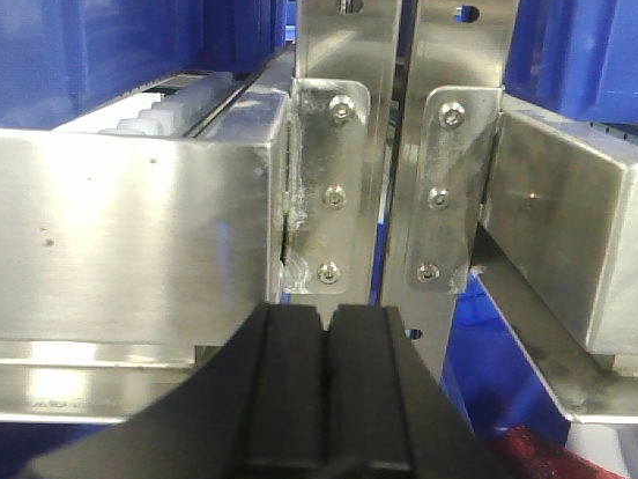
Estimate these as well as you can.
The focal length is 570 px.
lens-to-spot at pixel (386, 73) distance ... 27.8 centimetres.
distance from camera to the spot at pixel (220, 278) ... 19.0 centimetres.
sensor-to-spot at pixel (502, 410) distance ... 88.2 centimetres.
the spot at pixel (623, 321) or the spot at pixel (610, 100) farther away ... The spot at pixel (610, 100).
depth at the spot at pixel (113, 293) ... 18.7 centimetres.
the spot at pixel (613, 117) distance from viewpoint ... 42.0 centimetres.
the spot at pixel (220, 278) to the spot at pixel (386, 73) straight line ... 14.4 centimetres.
